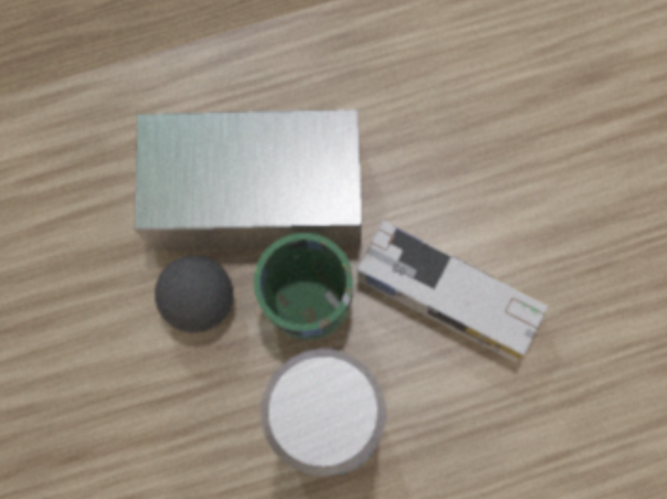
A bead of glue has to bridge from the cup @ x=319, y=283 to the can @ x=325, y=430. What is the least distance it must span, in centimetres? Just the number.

2.0

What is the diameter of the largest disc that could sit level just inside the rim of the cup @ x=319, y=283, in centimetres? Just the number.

4.4

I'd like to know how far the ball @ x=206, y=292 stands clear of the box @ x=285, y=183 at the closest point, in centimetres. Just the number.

0.9

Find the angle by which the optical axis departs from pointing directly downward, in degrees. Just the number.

14

